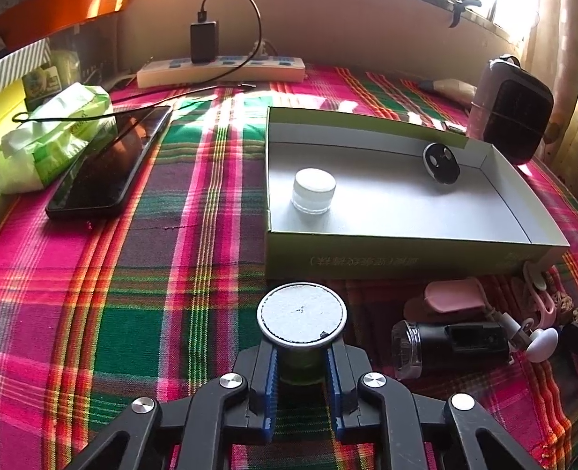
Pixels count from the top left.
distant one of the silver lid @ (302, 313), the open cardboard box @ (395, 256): the open cardboard box
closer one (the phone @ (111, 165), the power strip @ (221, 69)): the phone
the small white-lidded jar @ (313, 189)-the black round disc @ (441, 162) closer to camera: the small white-lidded jar
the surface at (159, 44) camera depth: 44 cm
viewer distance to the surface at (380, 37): 47 cm
